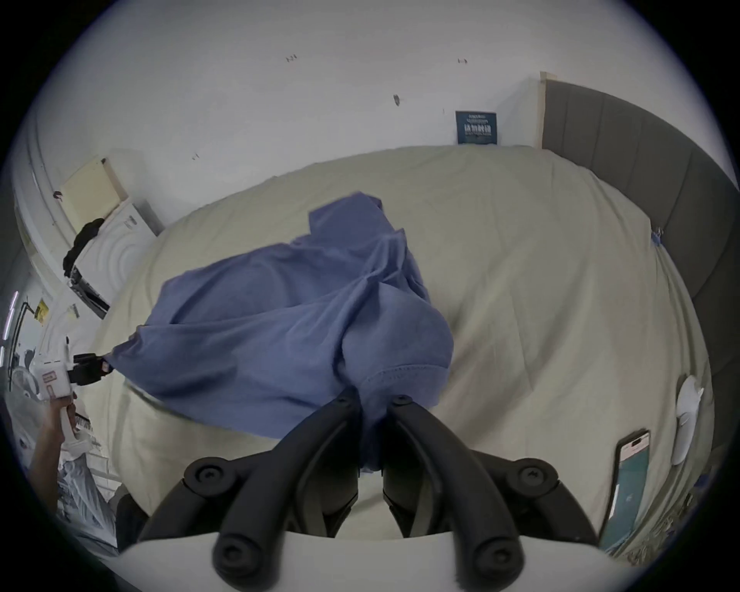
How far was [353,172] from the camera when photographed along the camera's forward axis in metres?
0.57

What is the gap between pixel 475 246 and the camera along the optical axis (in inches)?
11.37

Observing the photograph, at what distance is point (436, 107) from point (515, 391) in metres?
0.92

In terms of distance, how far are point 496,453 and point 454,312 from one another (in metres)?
0.16

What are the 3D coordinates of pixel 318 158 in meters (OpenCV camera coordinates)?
(-0.216, -0.580, 0.789)

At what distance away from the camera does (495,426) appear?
0.16 m

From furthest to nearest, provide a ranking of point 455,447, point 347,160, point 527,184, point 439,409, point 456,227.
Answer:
1. point 347,160
2. point 527,184
3. point 456,227
4. point 439,409
5. point 455,447

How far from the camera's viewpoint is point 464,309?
235mm

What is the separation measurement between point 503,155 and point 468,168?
0.20 m

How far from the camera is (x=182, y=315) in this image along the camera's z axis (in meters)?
0.32

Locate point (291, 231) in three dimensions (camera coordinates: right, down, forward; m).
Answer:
(-0.162, -0.135, 0.420)

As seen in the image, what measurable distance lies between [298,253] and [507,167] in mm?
553

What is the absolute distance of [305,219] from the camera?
17.22 inches

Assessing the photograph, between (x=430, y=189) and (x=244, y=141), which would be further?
(x=244, y=141)

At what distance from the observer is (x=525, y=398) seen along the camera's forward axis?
162mm

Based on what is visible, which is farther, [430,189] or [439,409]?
[430,189]

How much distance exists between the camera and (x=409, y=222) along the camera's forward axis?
1.153 ft

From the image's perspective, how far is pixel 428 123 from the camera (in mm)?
657

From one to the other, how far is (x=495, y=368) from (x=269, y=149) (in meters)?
1.06

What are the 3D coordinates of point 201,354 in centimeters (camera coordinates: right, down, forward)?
(-23.8, 8.2, 24.2)

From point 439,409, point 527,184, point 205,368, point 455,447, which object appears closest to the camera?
point 455,447

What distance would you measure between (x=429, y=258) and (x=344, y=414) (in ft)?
0.82

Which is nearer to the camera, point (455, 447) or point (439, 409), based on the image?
point (455, 447)
